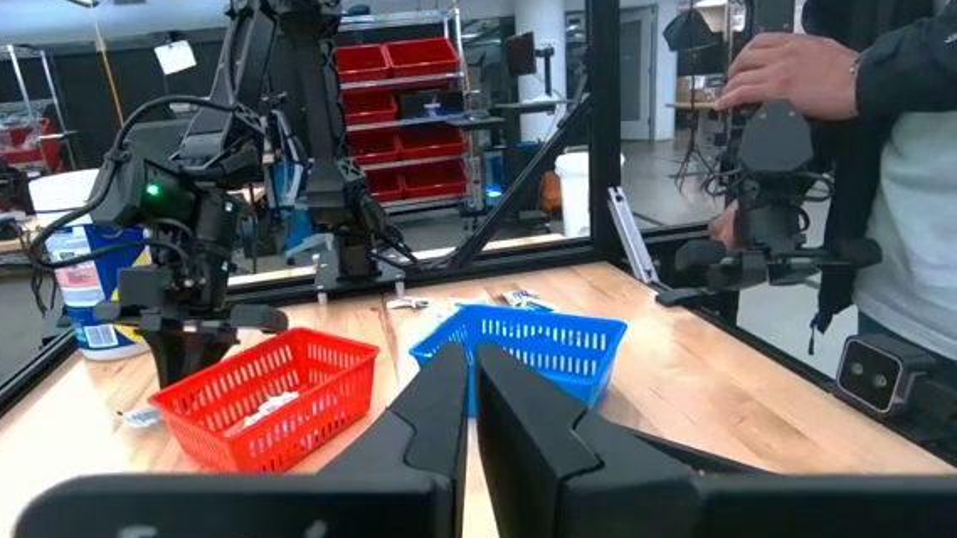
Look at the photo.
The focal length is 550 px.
### Determine whether the red basket near (311, 363) is wider than 3 inches. Return a boolean.
true

### Tell me the distance from the viewpoint to the red basket near (311, 363).
about 20.0 inches

